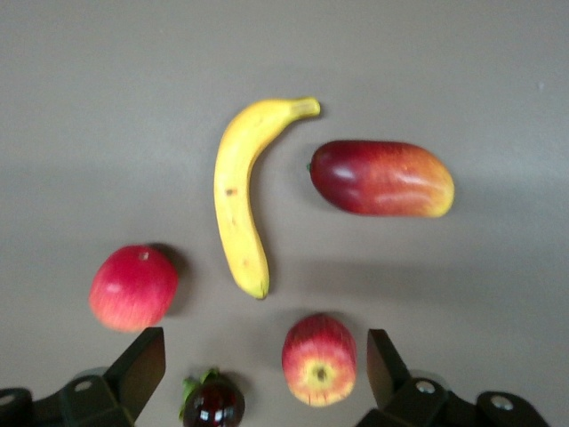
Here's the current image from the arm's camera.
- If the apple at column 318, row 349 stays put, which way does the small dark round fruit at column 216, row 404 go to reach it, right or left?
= right
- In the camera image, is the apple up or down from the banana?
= down
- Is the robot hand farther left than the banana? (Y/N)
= N
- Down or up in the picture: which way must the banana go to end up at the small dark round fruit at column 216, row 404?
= down
